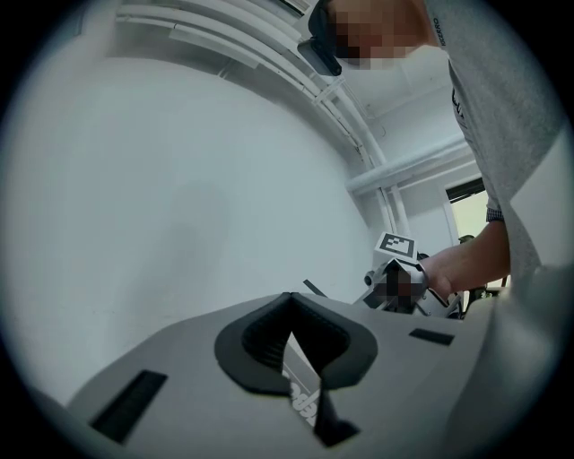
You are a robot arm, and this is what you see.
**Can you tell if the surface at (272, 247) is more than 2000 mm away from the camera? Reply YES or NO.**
NO.

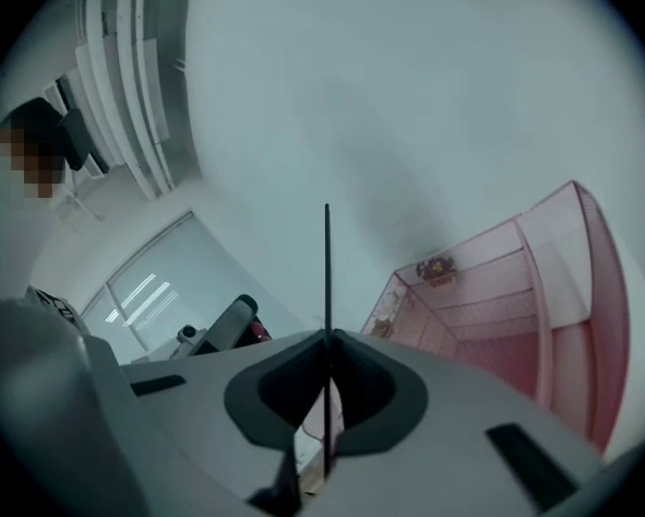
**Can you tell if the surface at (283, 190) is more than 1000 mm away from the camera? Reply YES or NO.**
NO.

